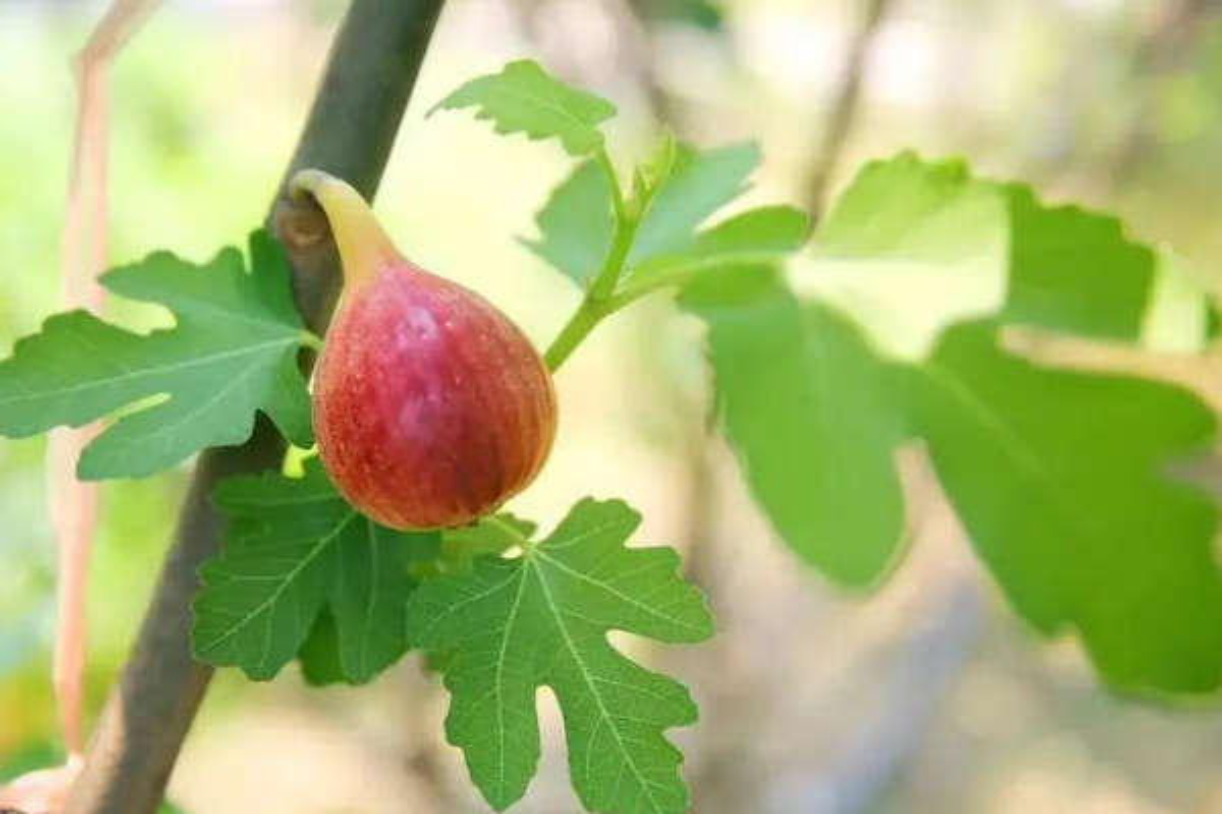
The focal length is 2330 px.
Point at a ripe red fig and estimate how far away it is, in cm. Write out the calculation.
Location: (422, 383)
Edge pixels: (316, 171), (479, 513)
Size in pixels = √((479 − 316)² + (513 − 171)²) = 379 px
True size ≈ 6.8 cm
Distance = focal length × true size ÷ size in pixels = 2330 × 6.8 ÷ 379 = 41.8 cm
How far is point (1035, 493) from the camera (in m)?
0.545
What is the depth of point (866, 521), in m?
0.556
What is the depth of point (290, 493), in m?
0.461
